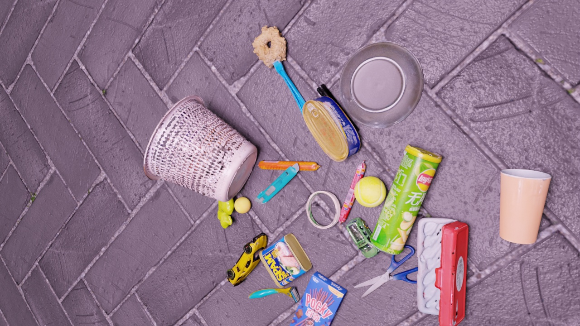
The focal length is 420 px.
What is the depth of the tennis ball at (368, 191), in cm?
86.6
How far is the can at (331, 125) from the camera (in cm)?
88.7
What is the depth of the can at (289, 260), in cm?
97.8
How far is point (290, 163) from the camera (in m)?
0.962
